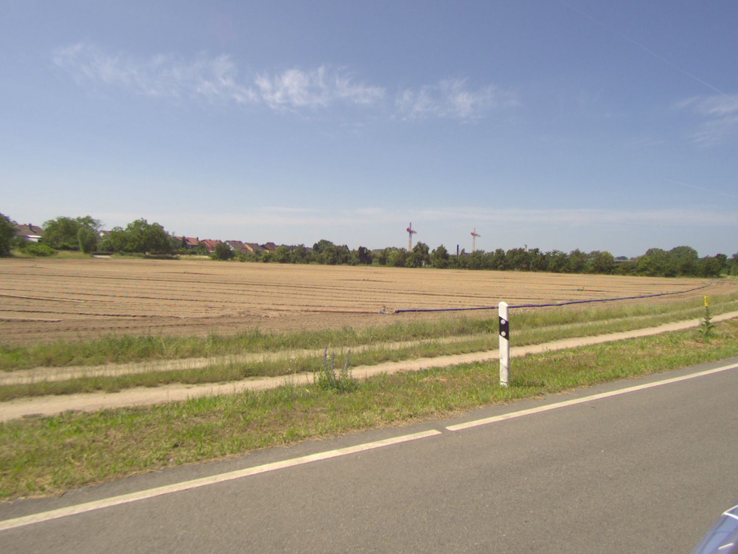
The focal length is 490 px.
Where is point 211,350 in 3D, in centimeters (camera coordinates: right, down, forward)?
(-313, 139, 956)

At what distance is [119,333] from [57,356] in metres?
2.18

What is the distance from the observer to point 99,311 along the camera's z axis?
1486 centimetres

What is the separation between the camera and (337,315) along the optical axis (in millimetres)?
15838

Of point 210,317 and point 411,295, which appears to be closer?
point 210,317

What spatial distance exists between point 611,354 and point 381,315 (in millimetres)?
8510

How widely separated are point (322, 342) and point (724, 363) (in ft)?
24.8

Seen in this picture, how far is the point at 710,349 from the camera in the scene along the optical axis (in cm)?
1043

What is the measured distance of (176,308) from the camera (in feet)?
54.5

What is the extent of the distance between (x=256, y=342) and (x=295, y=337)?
911 millimetres

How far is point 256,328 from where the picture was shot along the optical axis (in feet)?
39.9

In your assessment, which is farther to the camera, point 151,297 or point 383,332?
point 151,297

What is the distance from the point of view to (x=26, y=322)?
12314 mm

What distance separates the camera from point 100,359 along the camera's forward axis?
8.43 metres

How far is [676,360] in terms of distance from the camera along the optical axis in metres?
8.59

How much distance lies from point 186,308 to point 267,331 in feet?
22.8

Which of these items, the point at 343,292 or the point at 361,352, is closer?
the point at 361,352

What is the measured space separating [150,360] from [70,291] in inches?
711

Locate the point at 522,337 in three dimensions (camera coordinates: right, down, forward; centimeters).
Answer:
(375, 142, 1215)

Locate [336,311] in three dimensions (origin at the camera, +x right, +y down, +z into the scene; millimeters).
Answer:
(-1185, 1191, 17739)

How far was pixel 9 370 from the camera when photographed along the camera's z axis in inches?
301

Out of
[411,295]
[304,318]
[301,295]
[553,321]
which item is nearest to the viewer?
[304,318]

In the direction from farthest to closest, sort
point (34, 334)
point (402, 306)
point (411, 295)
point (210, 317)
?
1. point (411, 295)
2. point (402, 306)
3. point (210, 317)
4. point (34, 334)
